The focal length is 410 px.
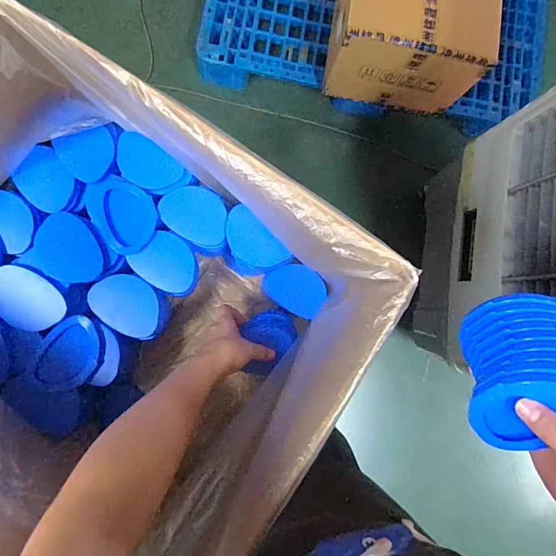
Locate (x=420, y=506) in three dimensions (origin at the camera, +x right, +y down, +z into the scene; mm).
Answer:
(413, 653, 1266)

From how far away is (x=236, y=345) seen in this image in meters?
0.510

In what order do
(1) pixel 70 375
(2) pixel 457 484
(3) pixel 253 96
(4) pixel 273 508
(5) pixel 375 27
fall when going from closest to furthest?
1. (4) pixel 273 508
2. (1) pixel 70 375
3. (5) pixel 375 27
4. (2) pixel 457 484
5. (3) pixel 253 96

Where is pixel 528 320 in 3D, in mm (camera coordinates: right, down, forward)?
(189, 31, 315)

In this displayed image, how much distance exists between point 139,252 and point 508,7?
145.0 cm

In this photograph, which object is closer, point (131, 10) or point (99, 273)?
point (99, 273)

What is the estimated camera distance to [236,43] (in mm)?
1182

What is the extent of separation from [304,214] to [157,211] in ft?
0.801

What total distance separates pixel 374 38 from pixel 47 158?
768mm

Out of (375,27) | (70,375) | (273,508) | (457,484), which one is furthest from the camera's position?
(457,484)

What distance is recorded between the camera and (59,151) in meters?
0.509

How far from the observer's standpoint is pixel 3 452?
40.7 centimetres

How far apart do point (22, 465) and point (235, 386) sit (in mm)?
269

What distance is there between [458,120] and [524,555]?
117.5 cm

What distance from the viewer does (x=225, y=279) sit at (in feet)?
2.107

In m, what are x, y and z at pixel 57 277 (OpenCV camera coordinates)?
(-0.272, -0.003, 0.505)

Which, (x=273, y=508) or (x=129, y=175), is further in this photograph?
(x=129, y=175)

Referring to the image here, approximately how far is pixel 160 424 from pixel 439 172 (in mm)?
1160

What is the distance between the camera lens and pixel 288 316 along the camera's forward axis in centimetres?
61.3

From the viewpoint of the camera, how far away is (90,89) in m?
0.405

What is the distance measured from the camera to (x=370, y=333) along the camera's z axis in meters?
0.368

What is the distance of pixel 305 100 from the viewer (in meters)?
1.345

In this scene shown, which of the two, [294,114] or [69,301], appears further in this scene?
[294,114]
